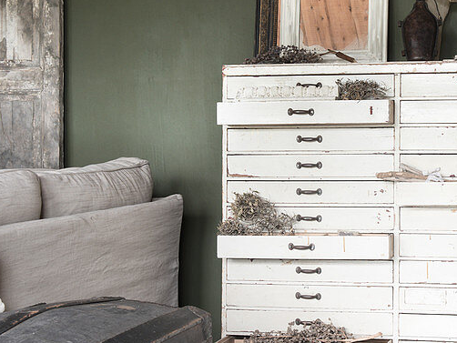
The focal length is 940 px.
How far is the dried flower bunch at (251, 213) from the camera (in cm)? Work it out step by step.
Edge pixels: (219, 224), (294, 224)
True size ≈ 31.7 cm
Size in pixels = 294 − 219 = 75 px
Distance = focal length × true size ÷ size in pixels = 940 × 31.7 ÷ 75 = 397.3 cm
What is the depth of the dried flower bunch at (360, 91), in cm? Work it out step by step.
Edge pixels: (337, 90), (385, 90)
True size ≈ 20.2 cm
Size in pixels = 385 − 337 = 48 px
Distance = focal length × true size ÷ size in pixels = 940 × 20.2 ÷ 48 = 395.6 cm
